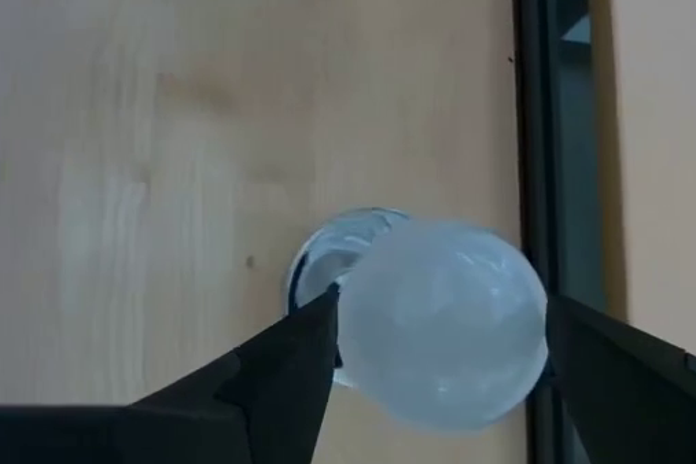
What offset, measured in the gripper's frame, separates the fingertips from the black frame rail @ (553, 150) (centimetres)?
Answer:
8.1 cm right, 0.9 cm up, 16.7 cm forward.
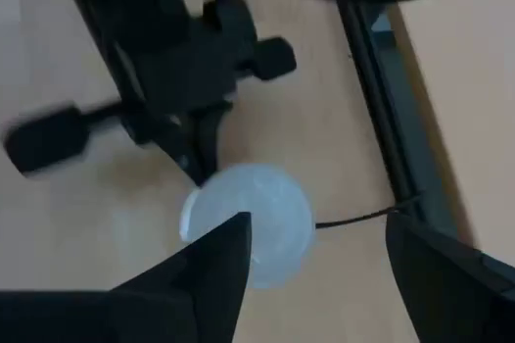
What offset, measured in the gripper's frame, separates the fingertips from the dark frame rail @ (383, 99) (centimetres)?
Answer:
8.2 cm right, 0.9 cm up, 21.5 cm forward.
